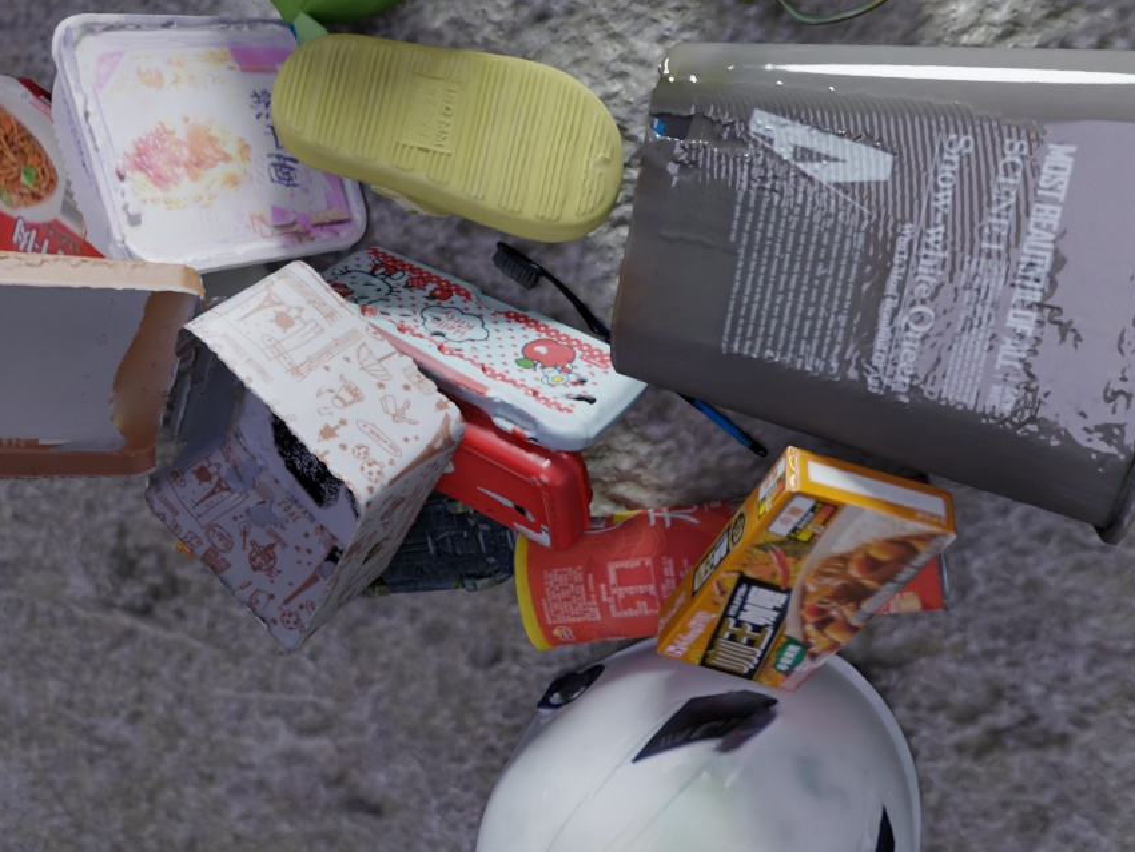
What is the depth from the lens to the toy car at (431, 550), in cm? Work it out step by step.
Opposite edges: (370, 584), (512, 577)
True size parallel to the image plane ≈ 8.3 cm
Size in pixels = √((512 − 370)² + (584 − 577)²) = 142 px
Focal length ≈ 1230 px
Distance = focal length × true size / size in pixels = 1230 × 8.3 / 142 = 71.9 cm
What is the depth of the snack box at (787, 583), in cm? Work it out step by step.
Opposite edges: (658, 651), (949, 495)
True size parallel to the image plane ≈ 15.1 cm
Size in pixels = √((949 − 658)² + (651 − 495)²) = 330 px
Distance = focal length × true size / size in pixels = 1230 × 15.1 / 330 = 56.3 cm
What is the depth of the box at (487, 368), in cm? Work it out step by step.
Opposite edges: (323, 274), (631, 406)
True size parallel to the image plane ≈ 18.2 cm
Size in pixels = √((631 − 323)² + (406 − 274)²) = 335 px
Distance = focal length × true size / size in pixels = 1230 × 18.2 / 335 = 66.8 cm
